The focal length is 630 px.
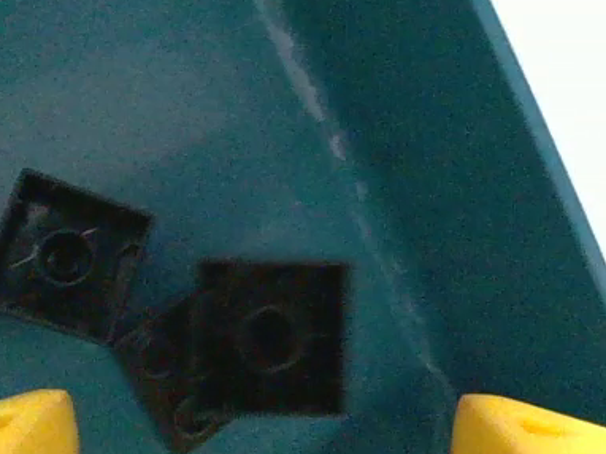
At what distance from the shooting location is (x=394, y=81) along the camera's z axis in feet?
0.55

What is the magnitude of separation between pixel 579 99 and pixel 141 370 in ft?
0.63

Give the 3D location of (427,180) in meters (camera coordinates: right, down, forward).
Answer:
(0.034, -0.013, 0.174)

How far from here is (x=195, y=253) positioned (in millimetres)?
170

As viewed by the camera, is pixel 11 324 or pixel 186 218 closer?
pixel 11 324

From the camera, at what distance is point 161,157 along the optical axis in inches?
6.67

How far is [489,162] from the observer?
154 mm

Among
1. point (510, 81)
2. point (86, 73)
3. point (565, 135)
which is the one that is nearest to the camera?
point (510, 81)

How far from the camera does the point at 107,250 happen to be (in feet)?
0.47

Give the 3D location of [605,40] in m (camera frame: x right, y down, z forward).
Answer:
(0.120, -0.074, 0.253)

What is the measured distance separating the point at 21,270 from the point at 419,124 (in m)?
0.11

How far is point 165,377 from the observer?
14.5cm

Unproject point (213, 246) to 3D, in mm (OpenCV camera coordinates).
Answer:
(-25, 5, 173)

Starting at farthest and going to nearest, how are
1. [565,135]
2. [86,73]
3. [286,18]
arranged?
1. [565,135]
2. [286,18]
3. [86,73]

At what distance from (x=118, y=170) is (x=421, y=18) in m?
0.09

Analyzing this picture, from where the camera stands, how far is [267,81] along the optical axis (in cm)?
18.5

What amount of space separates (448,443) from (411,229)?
0.217 ft

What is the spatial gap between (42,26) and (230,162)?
63mm

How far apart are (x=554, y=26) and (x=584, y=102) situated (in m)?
0.03

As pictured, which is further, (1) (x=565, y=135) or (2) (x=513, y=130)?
(1) (x=565, y=135)

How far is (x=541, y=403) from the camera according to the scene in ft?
0.55

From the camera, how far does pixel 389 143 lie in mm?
180
